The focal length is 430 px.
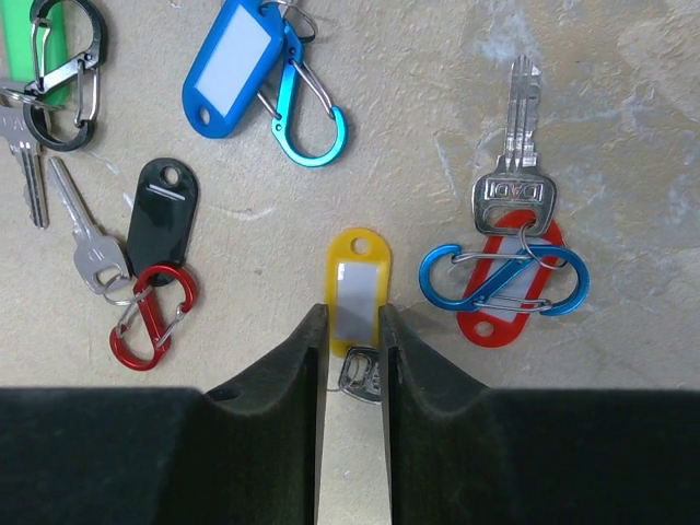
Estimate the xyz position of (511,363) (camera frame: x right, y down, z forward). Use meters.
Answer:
(0.054, 0.034, 0.151)

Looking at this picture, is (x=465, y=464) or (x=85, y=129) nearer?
(x=465, y=464)

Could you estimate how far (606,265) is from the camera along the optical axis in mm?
137

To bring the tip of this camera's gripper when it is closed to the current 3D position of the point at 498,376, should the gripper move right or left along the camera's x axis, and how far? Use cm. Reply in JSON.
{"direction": "right", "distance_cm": 5.2}

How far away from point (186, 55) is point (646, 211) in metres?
0.155

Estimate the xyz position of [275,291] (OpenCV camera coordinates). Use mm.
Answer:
(-30, 9, 158)

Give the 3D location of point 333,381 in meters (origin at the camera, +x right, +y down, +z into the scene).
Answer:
(-0.009, 0.043, 0.164)

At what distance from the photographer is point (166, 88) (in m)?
0.144

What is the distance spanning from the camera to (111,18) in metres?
0.140

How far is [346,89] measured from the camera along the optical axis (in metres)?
0.135

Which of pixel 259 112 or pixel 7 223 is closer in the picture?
pixel 259 112

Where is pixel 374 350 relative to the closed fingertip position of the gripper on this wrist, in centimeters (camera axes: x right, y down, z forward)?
(0.7, 1.4, 0.5)

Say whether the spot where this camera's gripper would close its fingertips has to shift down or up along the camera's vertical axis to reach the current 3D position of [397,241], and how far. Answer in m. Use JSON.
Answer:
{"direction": "up", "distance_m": 0.025}

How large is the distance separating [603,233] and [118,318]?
0.181 meters

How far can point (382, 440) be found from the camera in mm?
168

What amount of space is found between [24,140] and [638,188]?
209 millimetres

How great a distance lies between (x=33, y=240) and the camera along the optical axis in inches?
6.64

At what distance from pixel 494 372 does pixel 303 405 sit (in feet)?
0.319

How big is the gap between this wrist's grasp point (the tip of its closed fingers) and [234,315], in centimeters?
4.7

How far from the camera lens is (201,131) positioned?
0.142m

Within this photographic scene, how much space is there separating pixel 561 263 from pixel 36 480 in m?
0.139

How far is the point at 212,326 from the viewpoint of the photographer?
0.166m

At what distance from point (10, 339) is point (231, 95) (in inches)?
5.88

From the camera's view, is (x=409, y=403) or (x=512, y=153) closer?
(x=409, y=403)

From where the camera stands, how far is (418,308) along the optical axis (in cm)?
15.1

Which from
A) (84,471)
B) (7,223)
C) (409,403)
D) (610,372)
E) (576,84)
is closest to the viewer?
(84,471)

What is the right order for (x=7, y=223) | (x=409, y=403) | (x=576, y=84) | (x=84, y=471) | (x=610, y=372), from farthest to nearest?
(x=7, y=223)
(x=610, y=372)
(x=576, y=84)
(x=409, y=403)
(x=84, y=471)
